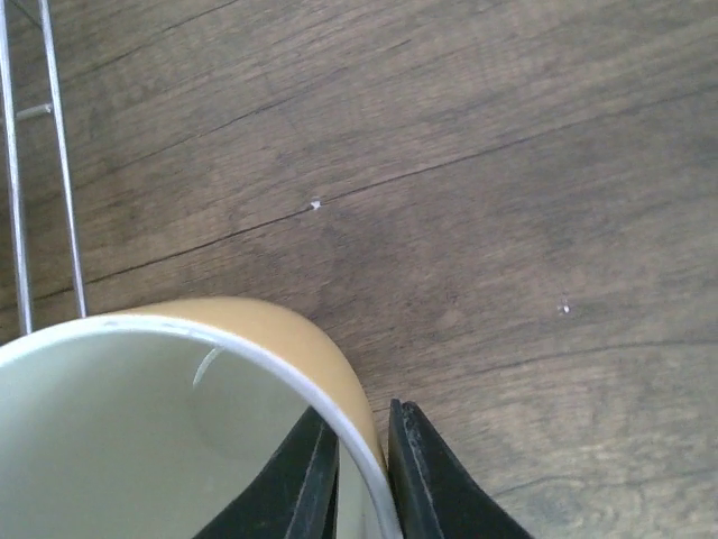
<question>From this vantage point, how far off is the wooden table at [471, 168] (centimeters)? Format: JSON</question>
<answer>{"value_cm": 17.5}</answer>
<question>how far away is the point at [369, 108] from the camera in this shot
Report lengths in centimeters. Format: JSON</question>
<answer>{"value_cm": 18.4}</answer>
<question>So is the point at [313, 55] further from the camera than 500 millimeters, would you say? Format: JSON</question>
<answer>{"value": false}</answer>
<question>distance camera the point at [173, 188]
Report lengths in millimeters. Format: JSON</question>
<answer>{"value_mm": 189}</answer>
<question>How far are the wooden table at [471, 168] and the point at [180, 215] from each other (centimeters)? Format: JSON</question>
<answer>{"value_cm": 12.4}</answer>
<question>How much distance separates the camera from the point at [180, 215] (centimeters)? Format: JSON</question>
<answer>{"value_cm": 18.7}</answer>
